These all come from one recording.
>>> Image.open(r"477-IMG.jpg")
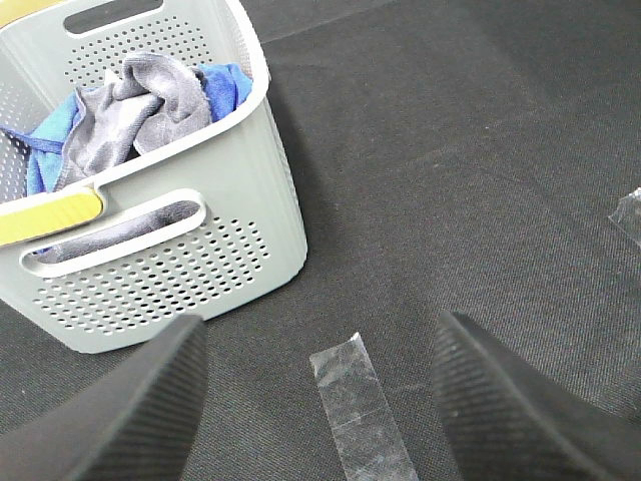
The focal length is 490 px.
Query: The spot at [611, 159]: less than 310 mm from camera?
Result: no
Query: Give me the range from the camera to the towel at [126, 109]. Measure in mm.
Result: ~478 mm
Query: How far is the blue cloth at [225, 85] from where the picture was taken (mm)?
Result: ~517 mm
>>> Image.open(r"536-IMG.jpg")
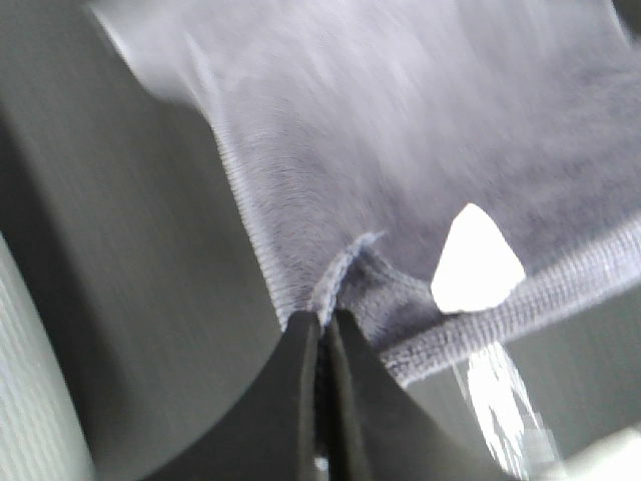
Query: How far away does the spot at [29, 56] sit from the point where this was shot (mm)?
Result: ~330 mm
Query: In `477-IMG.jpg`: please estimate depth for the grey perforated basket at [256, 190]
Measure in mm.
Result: ~350 mm
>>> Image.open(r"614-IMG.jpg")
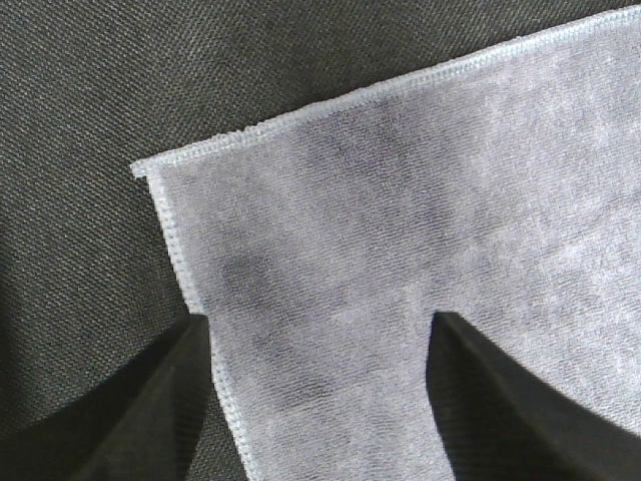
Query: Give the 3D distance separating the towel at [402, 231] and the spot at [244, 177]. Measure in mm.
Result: ~67 mm
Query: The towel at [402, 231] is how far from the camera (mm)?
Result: ~198 mm
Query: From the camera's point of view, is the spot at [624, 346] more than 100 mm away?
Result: yes
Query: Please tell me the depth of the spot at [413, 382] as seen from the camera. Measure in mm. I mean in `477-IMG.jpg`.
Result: ~369 mm
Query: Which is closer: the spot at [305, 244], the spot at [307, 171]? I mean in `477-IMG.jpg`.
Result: the spot at [305, 244]
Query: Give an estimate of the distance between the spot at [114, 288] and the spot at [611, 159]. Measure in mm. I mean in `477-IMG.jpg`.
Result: ~450 mm
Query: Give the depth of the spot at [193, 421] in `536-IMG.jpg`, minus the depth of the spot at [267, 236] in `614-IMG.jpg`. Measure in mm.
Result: 153 mm
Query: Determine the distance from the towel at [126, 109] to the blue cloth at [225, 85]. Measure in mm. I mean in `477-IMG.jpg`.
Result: ~102 mm
